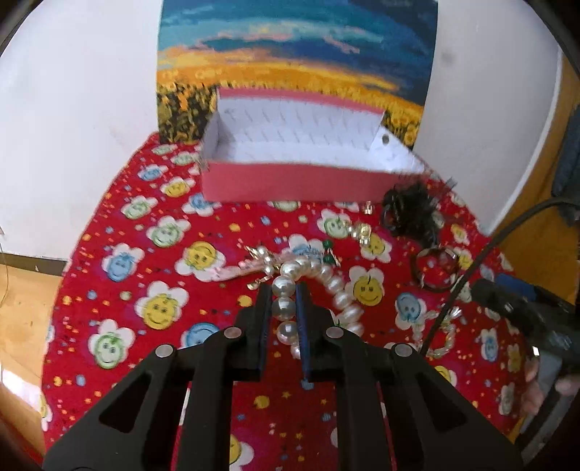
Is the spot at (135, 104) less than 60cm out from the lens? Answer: yep
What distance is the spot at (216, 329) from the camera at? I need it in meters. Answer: 0.138
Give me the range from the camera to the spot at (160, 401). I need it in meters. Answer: 0.045
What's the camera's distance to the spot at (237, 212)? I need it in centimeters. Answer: 22.1
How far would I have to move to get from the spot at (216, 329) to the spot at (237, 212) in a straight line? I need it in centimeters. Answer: 11.9
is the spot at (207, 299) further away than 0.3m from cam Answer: nope
